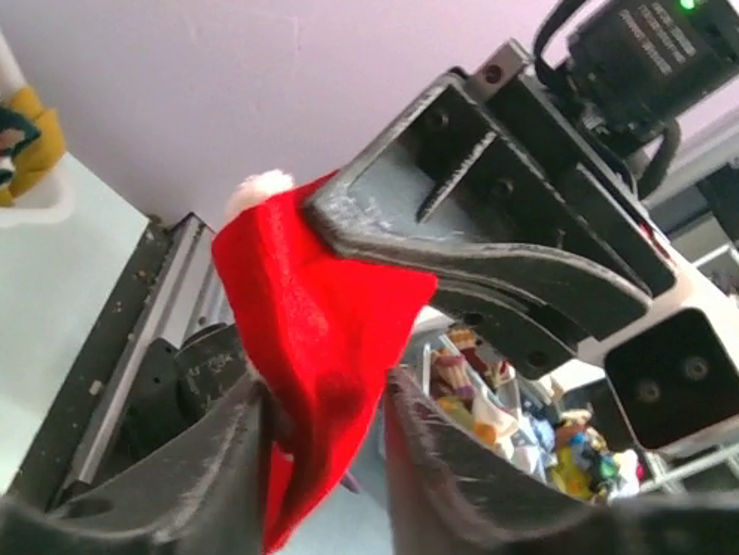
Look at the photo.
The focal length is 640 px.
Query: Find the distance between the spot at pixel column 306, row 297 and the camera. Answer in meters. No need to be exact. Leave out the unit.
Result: 0.13
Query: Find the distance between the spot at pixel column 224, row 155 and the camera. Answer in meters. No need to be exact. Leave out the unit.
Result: 0.71
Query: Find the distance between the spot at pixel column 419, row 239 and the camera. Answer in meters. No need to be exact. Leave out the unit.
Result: 0.16
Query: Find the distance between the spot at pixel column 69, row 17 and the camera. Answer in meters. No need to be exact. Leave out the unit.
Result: 0.62
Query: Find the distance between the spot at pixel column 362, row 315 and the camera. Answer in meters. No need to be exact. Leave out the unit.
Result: 0.15
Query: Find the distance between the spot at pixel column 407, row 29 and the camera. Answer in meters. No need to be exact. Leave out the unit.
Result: 0.64
